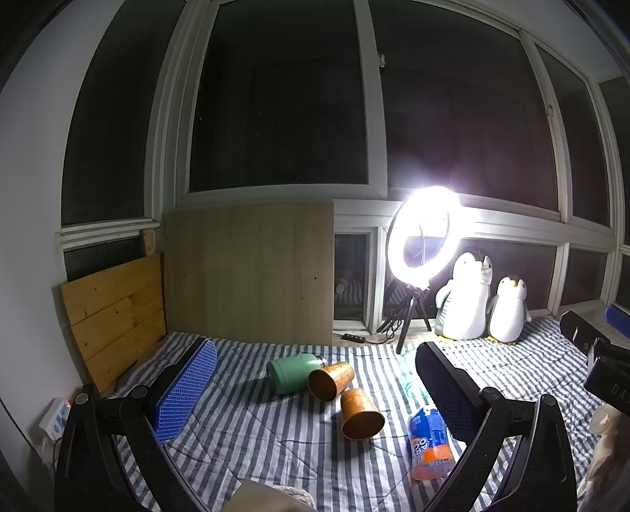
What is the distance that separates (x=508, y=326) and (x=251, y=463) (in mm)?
771

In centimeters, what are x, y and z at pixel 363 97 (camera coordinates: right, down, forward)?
(15.1, -54.5, 62.4)

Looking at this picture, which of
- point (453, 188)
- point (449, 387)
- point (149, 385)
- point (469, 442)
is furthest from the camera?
point (453, 188)

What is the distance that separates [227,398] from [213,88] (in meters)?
0.99

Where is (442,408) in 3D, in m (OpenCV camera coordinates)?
(0.051, 0.056, 0.076)

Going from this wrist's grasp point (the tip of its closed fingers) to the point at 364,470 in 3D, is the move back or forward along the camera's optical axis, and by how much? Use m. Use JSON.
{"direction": "forward", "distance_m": 0.144}

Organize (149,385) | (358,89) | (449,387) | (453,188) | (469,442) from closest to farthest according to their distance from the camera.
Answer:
(469,442) < (449,387) < (149,385) < (358,89) < (453,188)

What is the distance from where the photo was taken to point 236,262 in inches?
27.09

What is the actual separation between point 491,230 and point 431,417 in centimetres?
65.1

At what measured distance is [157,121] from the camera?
0.62 m

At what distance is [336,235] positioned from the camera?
0.76 meters

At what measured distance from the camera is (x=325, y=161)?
26.98 inches

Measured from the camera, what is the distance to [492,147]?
0.64 meters

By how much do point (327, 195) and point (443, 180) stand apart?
0.40 meters

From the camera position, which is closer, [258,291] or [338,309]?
[258,291]

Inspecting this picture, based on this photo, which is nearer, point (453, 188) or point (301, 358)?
point (301, 358)

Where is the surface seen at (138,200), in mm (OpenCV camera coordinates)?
(-618, -235, 650)

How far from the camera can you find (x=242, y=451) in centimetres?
30.8

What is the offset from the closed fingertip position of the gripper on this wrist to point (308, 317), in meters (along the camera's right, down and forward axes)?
(-0.021, 0.103, 0.544)

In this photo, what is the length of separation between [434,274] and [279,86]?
0.78 meters

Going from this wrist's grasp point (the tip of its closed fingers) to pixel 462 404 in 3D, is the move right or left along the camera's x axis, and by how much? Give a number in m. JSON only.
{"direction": "right", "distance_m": 0.052}

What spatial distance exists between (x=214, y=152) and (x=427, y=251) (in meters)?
0.77

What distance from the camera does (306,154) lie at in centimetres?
68.6

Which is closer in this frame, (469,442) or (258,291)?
(469,442)

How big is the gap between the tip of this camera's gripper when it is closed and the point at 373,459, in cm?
33.6

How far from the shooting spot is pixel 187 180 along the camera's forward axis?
0.72 m

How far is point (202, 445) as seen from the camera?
0.30 meters
